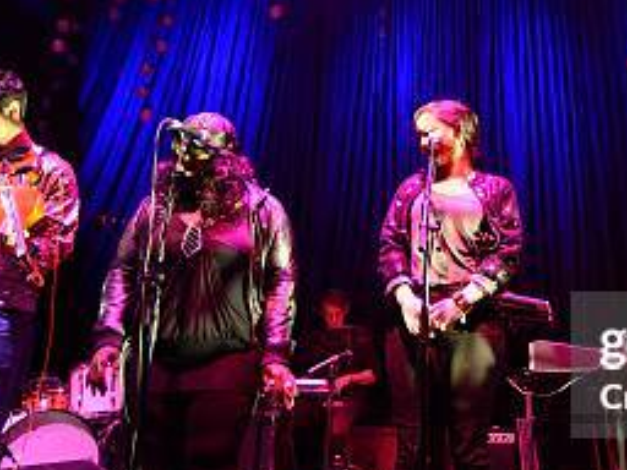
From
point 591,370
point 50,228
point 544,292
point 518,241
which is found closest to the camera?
point 518,241

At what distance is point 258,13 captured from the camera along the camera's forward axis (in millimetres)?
8220

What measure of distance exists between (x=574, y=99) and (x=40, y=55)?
556cm

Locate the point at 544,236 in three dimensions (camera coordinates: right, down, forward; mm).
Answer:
(2507, 14, 7065)

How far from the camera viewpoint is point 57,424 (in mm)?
5169

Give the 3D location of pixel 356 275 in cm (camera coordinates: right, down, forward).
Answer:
(52, 45, 776)

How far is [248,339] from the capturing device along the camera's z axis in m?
2.92

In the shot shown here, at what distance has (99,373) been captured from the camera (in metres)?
2.80

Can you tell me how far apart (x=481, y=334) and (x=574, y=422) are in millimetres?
4790

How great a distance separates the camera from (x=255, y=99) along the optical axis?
7.99 metres

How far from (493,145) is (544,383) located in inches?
110

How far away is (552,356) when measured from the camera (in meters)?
3.92

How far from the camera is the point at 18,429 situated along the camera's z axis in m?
4.97

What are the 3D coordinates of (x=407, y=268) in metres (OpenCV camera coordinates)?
(0.41, 0.14, 2.90)

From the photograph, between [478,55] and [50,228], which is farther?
[478,55]

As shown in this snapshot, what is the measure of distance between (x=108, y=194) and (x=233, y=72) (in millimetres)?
1920

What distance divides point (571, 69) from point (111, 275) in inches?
235

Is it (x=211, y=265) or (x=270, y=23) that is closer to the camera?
(x=211, y=265)

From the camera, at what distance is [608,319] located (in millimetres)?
5501

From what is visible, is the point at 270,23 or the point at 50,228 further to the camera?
the point at 270,23

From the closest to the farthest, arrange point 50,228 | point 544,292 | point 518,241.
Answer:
1. point 518,241
2. point 50,228
3. point 544,292

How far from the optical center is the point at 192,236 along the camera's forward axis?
2997mm

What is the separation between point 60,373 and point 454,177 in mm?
5541
